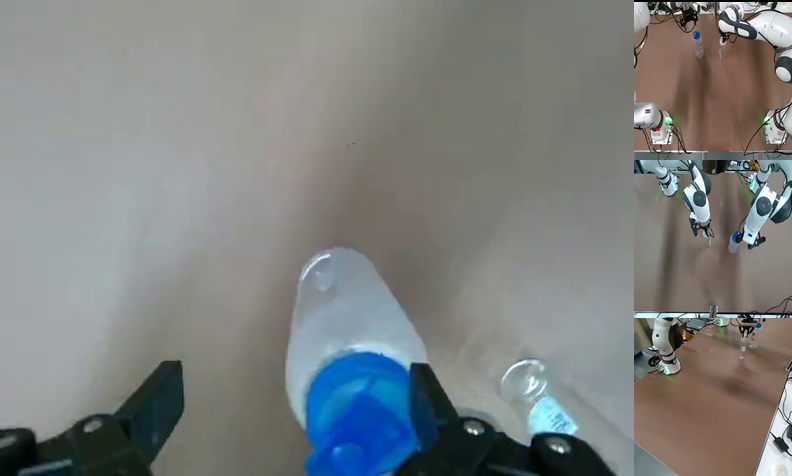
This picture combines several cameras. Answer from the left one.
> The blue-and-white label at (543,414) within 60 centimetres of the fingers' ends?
yep
